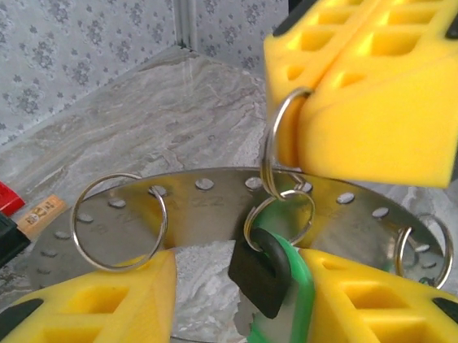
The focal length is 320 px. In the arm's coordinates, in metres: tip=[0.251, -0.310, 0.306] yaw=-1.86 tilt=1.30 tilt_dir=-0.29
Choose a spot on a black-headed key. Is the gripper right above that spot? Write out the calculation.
Black-headed key: at (263, 270)
Where the gripper would land: (235, 268)
Offset right in the image ≈ 0.007 m
Offset up in the image ≈ -0.006 m
Image right, in the arm's axes = (cos(yaw), sin(yaw)) = (cos(-1.86), sin(-1.86)) = (-0.285, -0.958)
Image up, in the arm's axes = (-sin(yaw), cos(yaw)) = (0.958, -0.285)
Move = offset right × image right + offset up × image up = 0.007 × (-0.285, -0.958) + (-0.006) × (0.958, -0.285) = (-0.008, -0.005) m
Target = tip + move = (0.251, -0.310) + (-0.008, -0.005) = (0.243, -0.315) m
Distance to move = √((-0.008)² + (-0.005)²) = 0.009 m
Lined up (within 0.02 m)? 0.009 < 0.02, so yes
